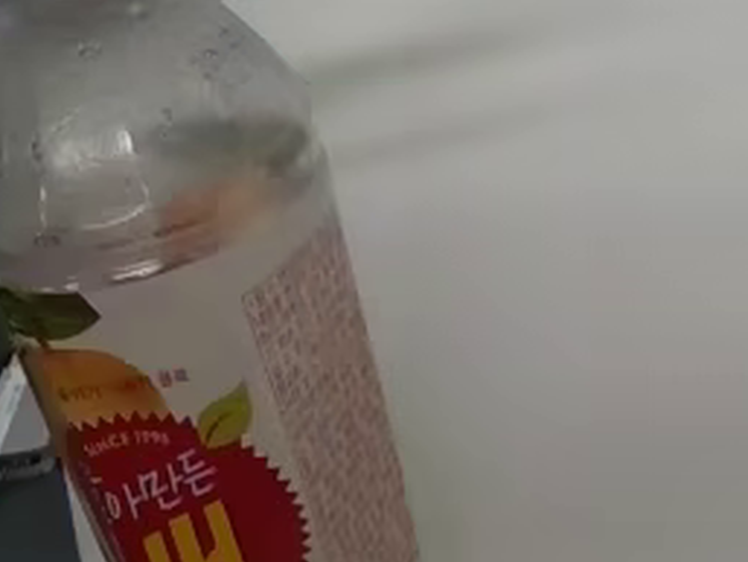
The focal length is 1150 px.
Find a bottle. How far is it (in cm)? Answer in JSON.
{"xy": [161, 231], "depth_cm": 17.7}
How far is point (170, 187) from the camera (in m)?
0.18
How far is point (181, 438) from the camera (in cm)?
19.7
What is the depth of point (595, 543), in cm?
30.6
